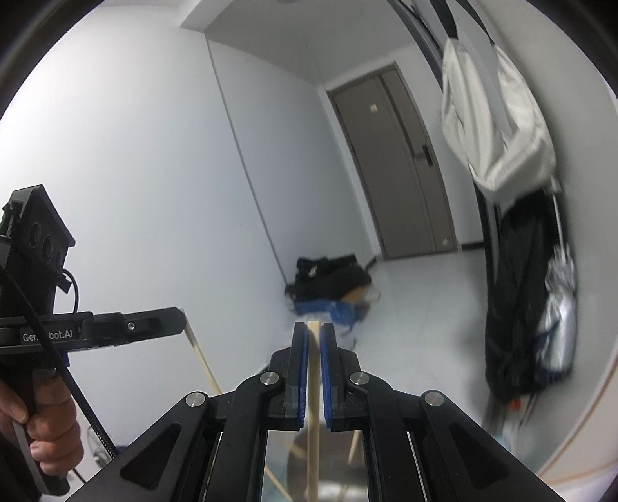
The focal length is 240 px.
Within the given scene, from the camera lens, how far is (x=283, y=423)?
0.200 feet

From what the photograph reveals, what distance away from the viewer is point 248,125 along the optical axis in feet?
4.745

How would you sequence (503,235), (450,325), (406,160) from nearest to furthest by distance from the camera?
(503,235)
(450,325)
(406,160)

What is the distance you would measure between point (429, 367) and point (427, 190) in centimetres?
177.0

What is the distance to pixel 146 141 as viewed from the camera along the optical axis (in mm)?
886

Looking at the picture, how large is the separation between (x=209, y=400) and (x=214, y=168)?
133.7cm

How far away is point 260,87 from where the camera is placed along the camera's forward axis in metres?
1.587

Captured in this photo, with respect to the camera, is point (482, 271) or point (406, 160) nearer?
point (482, 271)

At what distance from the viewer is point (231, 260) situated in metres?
1.222

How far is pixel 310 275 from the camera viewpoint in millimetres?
1421

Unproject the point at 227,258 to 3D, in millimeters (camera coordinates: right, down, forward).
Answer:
(-421, 34, 1207)

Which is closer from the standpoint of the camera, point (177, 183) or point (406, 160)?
point (177, 183)

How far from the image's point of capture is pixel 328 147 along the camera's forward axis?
7.340ft

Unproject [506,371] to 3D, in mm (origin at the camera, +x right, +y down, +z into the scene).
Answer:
(379, 224, 303)

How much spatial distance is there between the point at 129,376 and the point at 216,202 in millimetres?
949

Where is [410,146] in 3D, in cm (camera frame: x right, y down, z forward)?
(97.9, -103.7, 206.0)

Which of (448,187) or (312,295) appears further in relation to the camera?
(448,187)

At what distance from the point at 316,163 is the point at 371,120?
2.746 ft

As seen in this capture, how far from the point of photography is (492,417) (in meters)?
0.499

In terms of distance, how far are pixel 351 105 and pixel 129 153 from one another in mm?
2189

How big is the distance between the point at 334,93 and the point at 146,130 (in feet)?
6.859

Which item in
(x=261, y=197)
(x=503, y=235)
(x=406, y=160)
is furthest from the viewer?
(x=406, y=160)

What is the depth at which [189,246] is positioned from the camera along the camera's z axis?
1.043 metres
